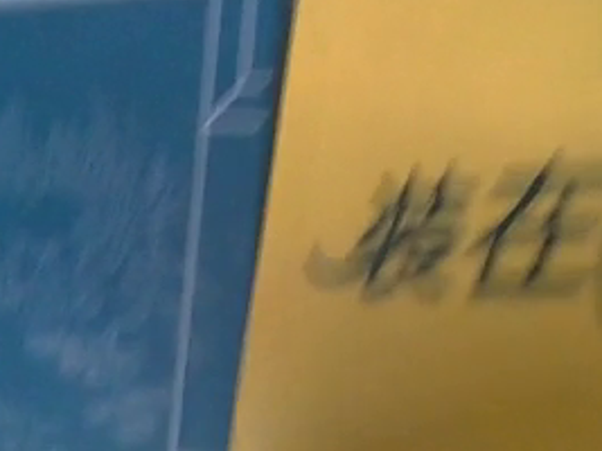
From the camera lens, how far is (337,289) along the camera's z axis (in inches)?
4.81

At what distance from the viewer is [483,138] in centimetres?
11.6

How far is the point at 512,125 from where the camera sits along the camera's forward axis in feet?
0.378

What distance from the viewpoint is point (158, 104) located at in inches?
5.42

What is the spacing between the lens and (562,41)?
0.114 m

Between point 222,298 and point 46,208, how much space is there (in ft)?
0.120

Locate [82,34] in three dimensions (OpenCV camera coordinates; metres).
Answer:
(-0.036, -0.031, 0.145)

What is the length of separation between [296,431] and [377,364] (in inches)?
0.60

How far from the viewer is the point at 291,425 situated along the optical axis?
0.123m

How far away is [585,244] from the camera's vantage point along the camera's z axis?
11.0 centimetres

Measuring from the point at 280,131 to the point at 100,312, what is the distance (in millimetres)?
40

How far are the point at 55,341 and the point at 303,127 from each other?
0.053m

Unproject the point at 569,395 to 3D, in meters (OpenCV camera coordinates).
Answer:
(0.032, 0.020, 0.110)

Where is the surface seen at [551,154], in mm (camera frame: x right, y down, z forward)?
(30, -8, 113)

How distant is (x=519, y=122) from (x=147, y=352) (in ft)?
0.204

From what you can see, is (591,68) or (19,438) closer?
(591,68)

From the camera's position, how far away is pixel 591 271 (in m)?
0.109

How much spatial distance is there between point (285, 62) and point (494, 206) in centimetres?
3.7

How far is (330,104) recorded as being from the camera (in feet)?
0.412

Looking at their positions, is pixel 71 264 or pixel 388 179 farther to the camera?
pixel 71 264

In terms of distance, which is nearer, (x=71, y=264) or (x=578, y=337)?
(x=578, y=337)
